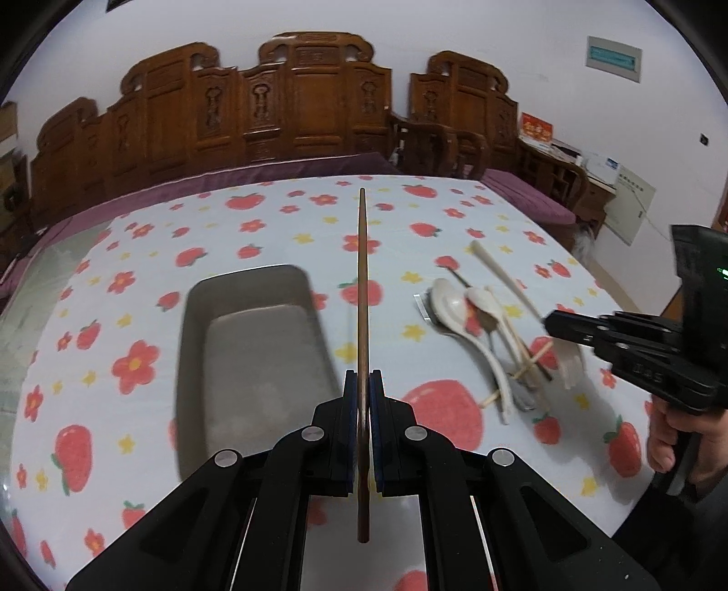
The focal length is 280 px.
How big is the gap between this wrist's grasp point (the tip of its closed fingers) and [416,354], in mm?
153

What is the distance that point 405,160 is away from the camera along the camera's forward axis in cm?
99.5

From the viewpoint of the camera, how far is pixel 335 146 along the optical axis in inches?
43.43

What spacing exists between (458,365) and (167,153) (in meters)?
1.380

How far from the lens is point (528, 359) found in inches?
10.77

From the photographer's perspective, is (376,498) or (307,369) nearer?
(376,498)

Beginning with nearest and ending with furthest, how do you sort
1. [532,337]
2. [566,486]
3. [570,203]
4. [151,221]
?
[566,486] < [532,337] < [151,221] < [570,203]

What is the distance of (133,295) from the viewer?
29.5 centimetres

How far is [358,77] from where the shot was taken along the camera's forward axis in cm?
94.8

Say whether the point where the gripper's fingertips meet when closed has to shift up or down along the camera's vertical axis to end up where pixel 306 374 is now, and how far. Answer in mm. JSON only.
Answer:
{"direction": "down", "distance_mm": 24}

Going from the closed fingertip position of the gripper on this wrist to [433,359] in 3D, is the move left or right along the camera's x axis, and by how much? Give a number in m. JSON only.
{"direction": "right", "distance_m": 0.070}

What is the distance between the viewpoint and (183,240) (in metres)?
0.392

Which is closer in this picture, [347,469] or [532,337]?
[347,469]

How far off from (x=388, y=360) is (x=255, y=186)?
1.688 feet

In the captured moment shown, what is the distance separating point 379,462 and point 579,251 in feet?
6.359

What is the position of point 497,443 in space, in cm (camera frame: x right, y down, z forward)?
(11.8, 11.9, 20.7)

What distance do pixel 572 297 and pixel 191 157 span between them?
140.5 centimetres

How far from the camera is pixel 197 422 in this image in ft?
0.591

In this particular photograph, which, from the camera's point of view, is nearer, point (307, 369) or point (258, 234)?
point (307, 369)

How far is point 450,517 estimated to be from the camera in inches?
1.72

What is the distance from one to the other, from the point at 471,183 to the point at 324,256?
0.561 meters

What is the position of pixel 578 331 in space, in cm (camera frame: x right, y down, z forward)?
(15.0, 1.6, 15.3)

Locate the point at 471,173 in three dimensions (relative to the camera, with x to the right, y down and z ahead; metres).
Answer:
(0.363, -0.458, 0.815)

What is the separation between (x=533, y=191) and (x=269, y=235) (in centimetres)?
125.9

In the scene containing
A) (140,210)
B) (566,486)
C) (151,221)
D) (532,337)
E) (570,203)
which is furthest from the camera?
(570,203)

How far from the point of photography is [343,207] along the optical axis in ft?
1.613

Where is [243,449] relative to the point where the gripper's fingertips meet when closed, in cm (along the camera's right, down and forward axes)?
(-9.5, 7.7, 5.7)
